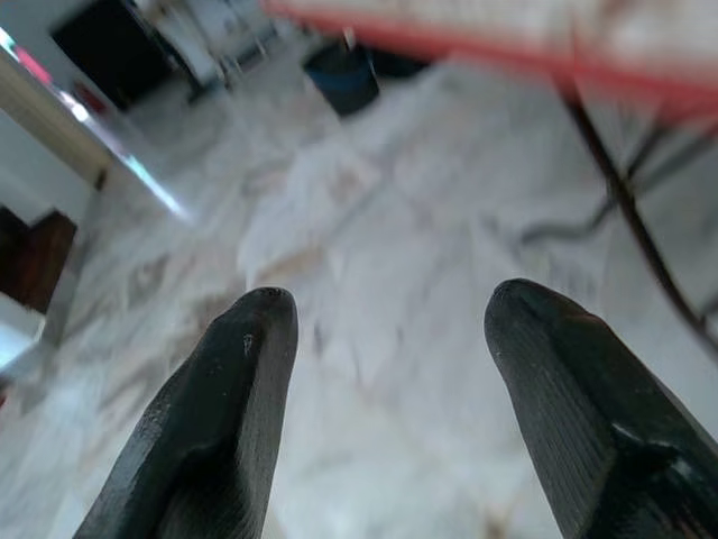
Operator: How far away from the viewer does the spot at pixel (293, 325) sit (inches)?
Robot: Roughly 4.0 inches.
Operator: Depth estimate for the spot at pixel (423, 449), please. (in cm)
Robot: Approximately 87.7 centimetres.
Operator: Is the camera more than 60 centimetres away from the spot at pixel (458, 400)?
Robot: yep
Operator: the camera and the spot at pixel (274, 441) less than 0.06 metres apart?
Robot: nope
